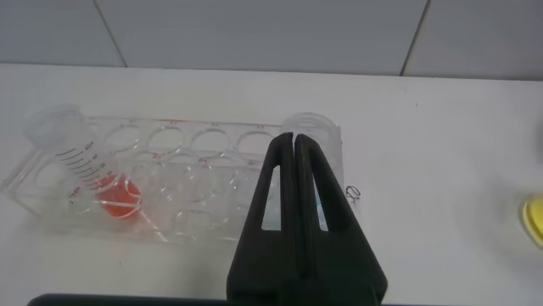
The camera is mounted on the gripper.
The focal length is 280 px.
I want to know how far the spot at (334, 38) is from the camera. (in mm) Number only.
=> 344
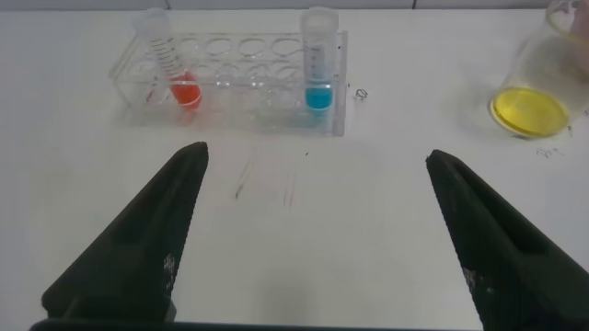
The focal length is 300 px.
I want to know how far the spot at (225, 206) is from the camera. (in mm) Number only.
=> 292
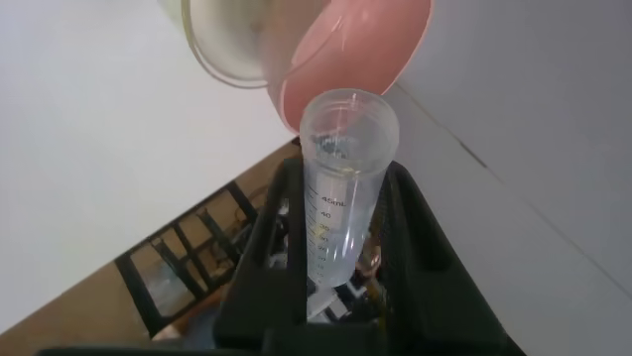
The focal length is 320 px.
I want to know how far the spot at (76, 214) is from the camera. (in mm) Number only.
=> 283
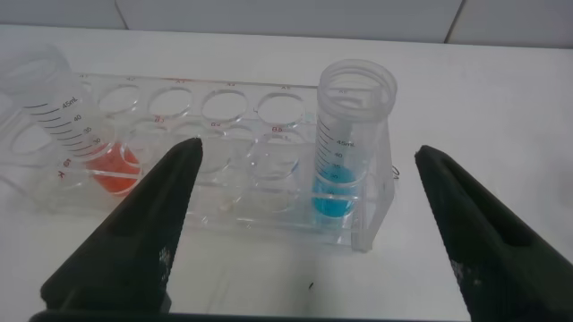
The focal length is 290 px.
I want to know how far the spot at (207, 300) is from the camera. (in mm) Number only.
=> 184
